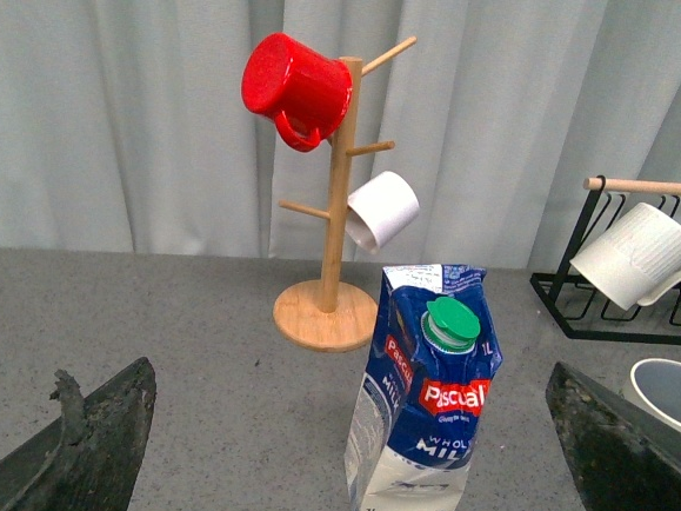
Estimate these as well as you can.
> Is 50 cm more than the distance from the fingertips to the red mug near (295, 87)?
Yes.
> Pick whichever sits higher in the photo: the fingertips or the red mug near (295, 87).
The red mug near (295, 87).
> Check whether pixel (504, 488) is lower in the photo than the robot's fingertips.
Yes.
